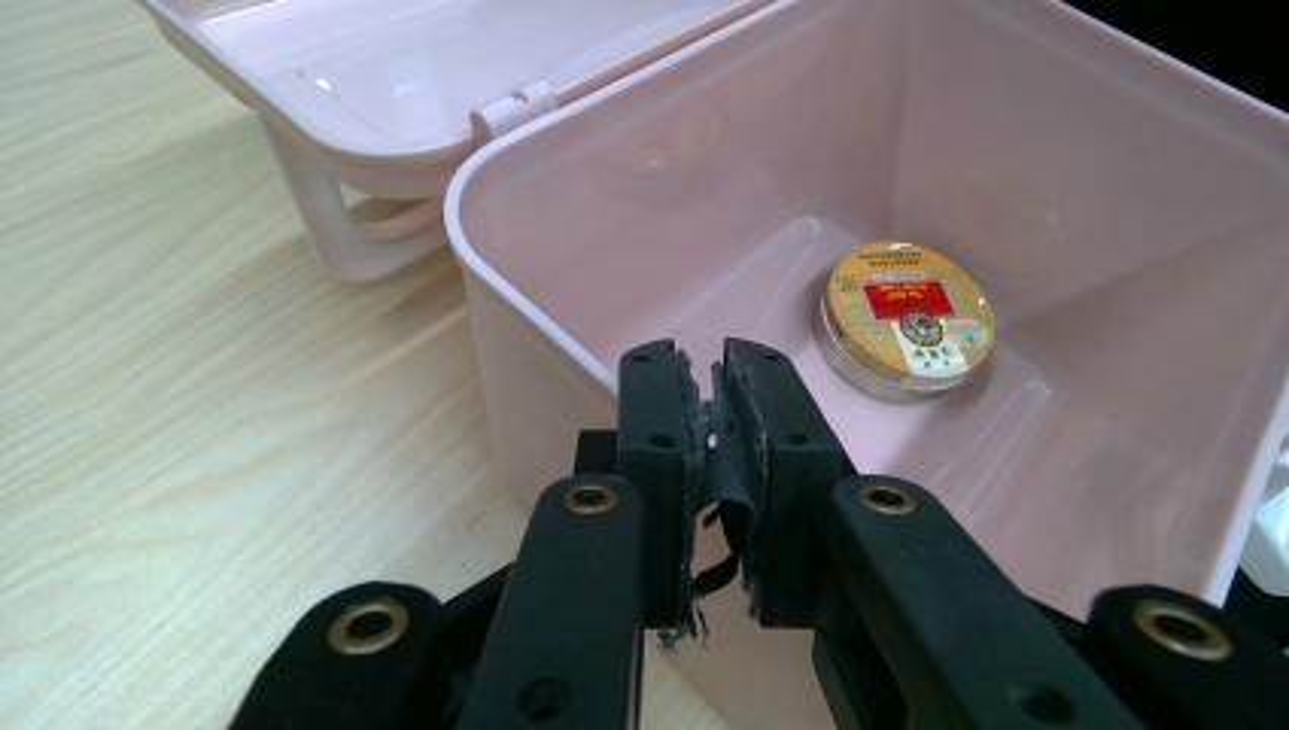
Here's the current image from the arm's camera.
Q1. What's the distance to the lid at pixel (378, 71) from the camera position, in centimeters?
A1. About 21.5 cm.

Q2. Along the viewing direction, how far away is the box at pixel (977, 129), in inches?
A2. About 10.0 in.

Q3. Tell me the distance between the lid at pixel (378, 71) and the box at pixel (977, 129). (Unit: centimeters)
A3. About 21.9 cm.

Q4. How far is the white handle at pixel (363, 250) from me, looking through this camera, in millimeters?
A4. About 244 mm.

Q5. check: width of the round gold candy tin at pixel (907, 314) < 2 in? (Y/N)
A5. N.

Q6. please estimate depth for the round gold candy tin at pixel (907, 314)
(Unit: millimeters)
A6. About 270 mm.

